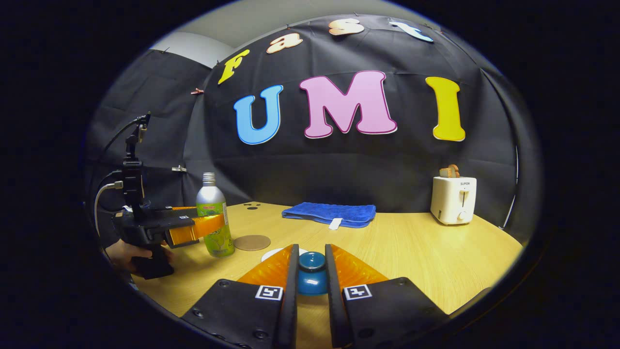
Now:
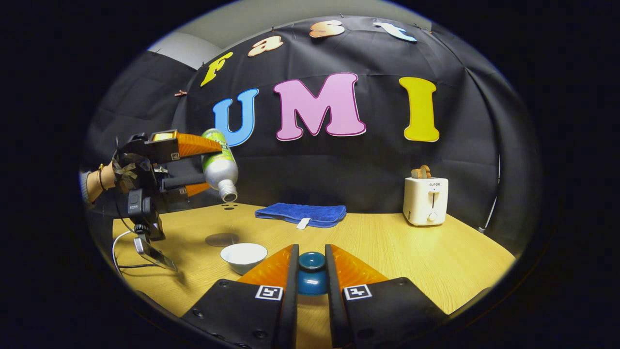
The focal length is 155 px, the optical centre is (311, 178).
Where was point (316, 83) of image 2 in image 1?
[344, 80]
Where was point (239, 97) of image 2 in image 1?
[262, 93]
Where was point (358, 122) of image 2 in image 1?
[389, 120]
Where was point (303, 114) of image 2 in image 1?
[332, 111]
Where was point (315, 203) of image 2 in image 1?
[343, 202]
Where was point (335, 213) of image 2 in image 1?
[366, 213]
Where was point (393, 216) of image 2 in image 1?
[422, 216]
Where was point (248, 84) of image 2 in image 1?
[270, 80]
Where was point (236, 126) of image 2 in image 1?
[260, 123]
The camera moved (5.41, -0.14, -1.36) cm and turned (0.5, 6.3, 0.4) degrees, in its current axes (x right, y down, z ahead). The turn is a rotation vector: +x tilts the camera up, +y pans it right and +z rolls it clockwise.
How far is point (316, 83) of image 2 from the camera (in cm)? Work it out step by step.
Same point in image 1: (344, 80)
Lens distortion: too large to triangulate
Depth by eye ≈ 55.2 cm
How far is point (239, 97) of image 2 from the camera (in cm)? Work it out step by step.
Same point in image 1: (262, 93)
Lens distortion: too large to triangulate
Depth by eye ≈ 69.7 cm
